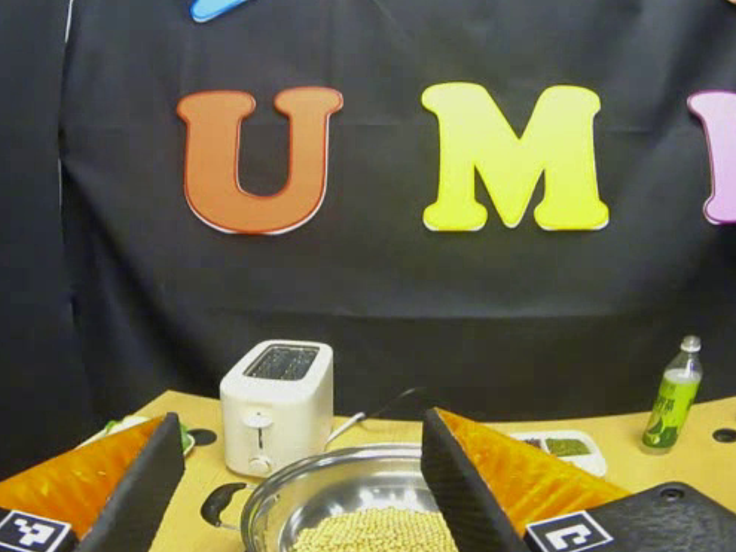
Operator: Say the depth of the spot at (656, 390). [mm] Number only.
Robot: 784
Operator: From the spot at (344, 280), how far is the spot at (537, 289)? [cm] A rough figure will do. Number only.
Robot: 34
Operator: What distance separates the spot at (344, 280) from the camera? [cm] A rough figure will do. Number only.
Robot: 82
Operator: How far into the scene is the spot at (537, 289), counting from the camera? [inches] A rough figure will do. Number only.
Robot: 32
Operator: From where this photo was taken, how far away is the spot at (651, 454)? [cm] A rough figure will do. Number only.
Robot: 56
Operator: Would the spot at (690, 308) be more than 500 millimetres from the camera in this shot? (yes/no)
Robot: Yes.
